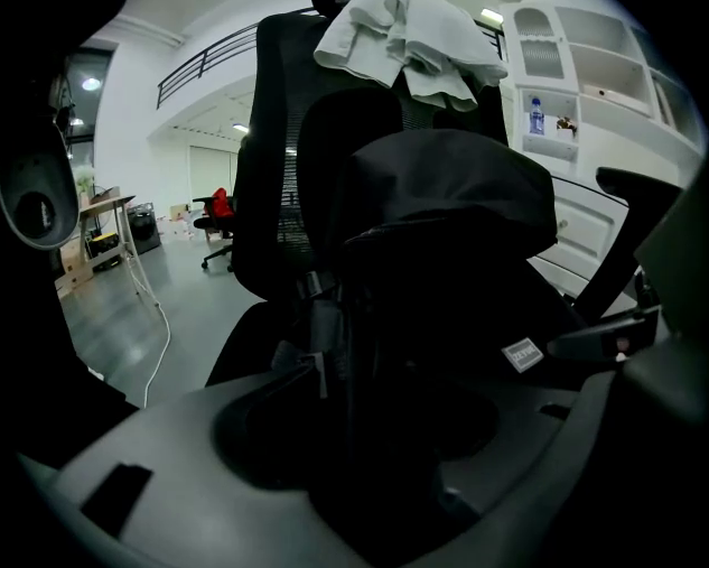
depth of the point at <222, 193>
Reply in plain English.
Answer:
The range from the camera to the point at <222, 193> is 104.6 centimetres.
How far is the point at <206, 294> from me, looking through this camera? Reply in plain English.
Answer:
The range from the camera to the point at <206, 294> is 96.9 centimetres.
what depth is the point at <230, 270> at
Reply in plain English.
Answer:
From the viewpoint of this photo, the point at <230, 270> is 126.1 centimetres away.
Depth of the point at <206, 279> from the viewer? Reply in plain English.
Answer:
The distance from the camera to the point at <206, 279> comes out to 115.1 centimetres.
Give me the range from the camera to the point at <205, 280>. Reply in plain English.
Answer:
From the viewpoint of this photo, the point at <205, 280> is 113.3 centimetres away.
